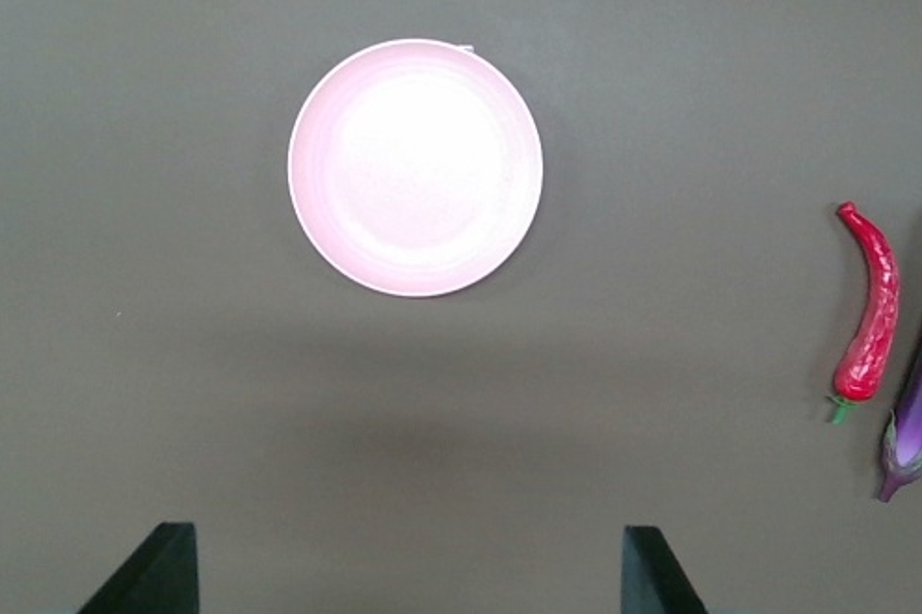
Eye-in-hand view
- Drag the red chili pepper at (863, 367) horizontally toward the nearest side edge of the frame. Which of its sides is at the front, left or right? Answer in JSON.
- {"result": "right"}
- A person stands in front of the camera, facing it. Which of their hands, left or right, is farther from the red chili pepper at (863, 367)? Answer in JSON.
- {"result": "right"}
